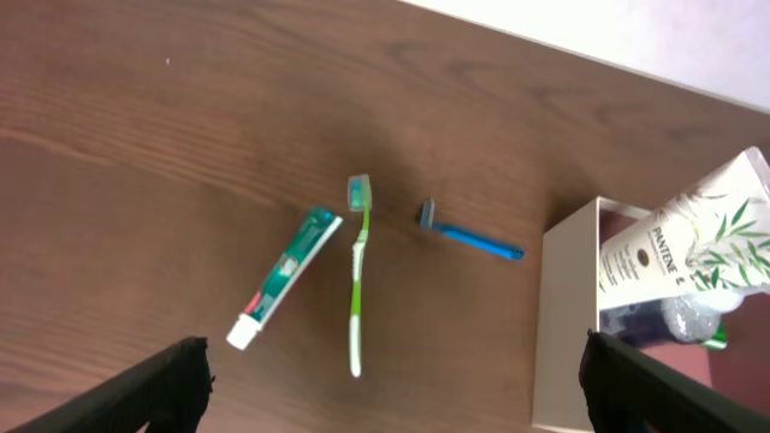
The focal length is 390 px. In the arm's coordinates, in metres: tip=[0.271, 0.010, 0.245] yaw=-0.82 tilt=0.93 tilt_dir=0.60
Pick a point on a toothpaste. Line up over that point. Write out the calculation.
Toothpaste: pixel (286, 277)
Spot straight below the gripper: (321, 392)
Error right in the image ~ -0.038 m
Error up in the image ~ 0.090 m
Image right, in the arm's axes = (cos(yaw), sin(yaw)) = (cos(-0.82), sin(-0.82)) = (0.682, -0.731)
Image up, in the arm's axes = (-sin(yaw), cos(yaw)) = (0.731, 0.682)
Move = error right * image right + error up * image up = -0.038 * (0.682, -0.731) + 0.090 * (0.731, 0.682) = (0.040, 0.089) m
New position = tip + move = (0.271, 0.010) + (0.040, 0.089) = (0.311, 0.099) m
Distance to move = sqrt(0.040**2 + 0.089**2) = 0.098 m
Lined up to begin with (within 0.02 m)? 0.098 >= 0.02, so no
